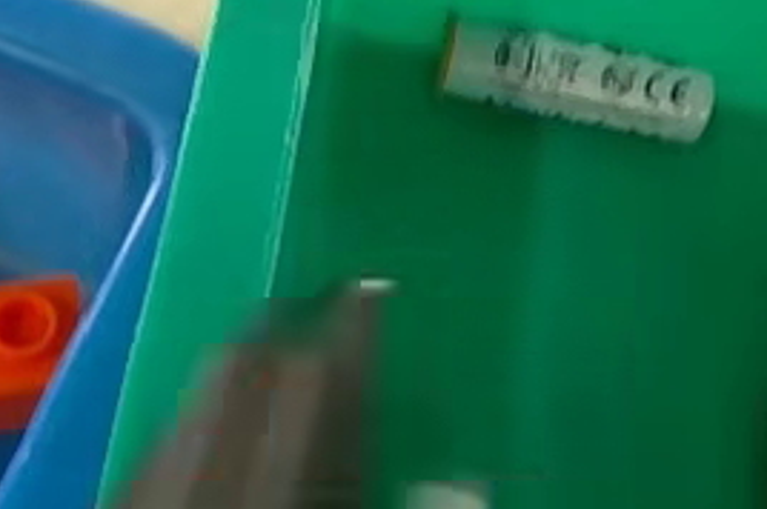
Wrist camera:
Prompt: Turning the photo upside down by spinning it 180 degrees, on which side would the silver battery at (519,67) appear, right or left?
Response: left

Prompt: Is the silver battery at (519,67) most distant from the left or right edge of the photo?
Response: left

